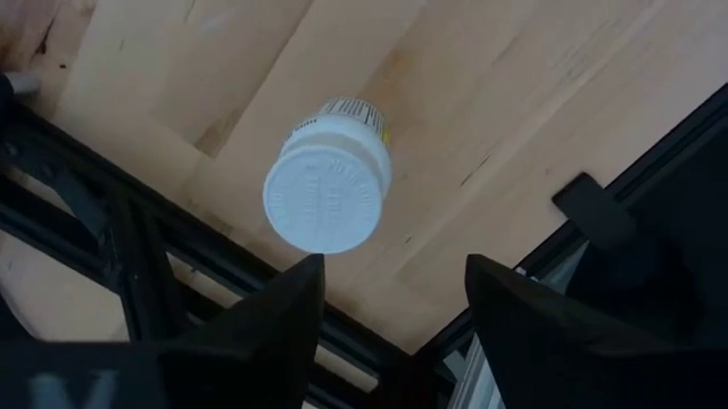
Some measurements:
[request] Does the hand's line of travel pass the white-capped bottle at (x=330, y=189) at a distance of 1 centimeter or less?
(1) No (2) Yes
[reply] 1
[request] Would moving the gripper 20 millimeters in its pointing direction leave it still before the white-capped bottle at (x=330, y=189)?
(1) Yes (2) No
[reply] 1
